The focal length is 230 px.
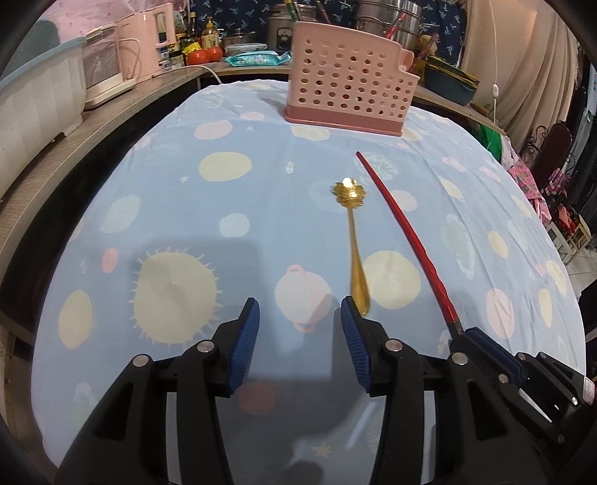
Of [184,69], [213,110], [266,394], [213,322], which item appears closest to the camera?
[266,394]

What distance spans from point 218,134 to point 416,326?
0.28m

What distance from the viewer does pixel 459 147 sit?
1.082 ft

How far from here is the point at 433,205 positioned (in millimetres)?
202

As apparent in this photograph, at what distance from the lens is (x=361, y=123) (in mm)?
288

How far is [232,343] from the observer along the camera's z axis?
0.08m

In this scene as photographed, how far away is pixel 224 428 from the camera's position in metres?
0.08

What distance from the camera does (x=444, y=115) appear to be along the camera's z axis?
61.2 centimetres

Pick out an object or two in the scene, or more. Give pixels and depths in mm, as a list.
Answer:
- gold spoon (353, 243): 166 mm

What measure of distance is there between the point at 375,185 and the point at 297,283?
0.426 feet

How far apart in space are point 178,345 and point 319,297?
0.291 ft

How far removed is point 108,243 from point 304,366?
17.7 centimetres

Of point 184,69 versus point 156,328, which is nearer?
point 156,328

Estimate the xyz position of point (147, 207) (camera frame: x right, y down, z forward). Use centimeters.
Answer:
(-13.3, -3.1, 16.8)

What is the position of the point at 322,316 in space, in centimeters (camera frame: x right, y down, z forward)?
(1.4, 4.4, 12.9)

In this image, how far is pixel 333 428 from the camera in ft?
0.29

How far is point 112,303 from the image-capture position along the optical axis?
114 millimetres

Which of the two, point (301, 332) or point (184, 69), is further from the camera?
point (184, 69)
